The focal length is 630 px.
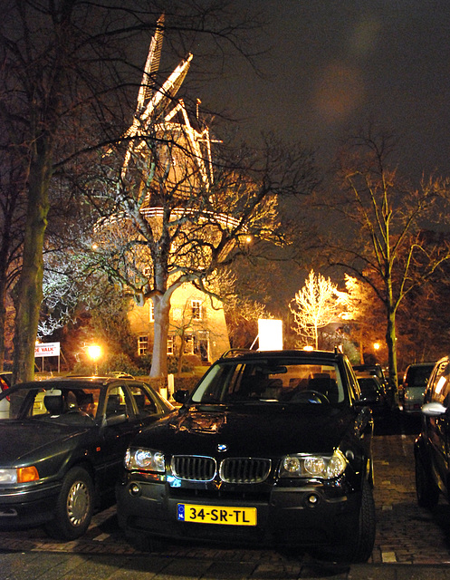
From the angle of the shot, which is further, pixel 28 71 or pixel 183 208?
pixel 183 208

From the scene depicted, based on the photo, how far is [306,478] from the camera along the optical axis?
499 cm

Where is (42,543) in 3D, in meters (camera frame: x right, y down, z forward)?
(-1.81, 2.51, 6.25)

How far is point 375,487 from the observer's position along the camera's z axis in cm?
905

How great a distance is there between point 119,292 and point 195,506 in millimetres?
28868

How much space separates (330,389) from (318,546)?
7.32 feet

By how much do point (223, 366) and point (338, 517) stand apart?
289 cm

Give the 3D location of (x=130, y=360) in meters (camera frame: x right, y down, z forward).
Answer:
(-6.10, 4.55, 40.91)

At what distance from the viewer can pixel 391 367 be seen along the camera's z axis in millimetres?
29594

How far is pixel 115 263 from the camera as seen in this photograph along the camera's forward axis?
27.5 m

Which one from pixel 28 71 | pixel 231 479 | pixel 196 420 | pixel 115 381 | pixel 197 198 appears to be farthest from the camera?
pixel 197 198

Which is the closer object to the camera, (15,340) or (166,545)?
(166,545)

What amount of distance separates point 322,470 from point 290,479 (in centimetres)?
27

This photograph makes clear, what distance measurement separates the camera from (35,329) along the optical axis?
11469mm

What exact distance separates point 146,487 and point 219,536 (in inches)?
29.2

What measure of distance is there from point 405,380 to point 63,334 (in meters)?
39.0

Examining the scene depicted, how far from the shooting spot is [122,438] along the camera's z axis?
7812 millimetres

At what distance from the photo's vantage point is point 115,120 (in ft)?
35.9

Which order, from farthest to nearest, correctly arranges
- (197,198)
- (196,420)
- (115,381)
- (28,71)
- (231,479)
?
1. (197,198)
2. (28,71)
3. (115,381)
4. (196,420)
5. (231,479)

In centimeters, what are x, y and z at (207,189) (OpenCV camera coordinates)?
(-68, -396, 2502)

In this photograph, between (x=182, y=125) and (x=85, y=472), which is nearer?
(x=85, y=472)

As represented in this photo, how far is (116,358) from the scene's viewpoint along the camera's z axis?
124ft

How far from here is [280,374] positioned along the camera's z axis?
25.2 feet
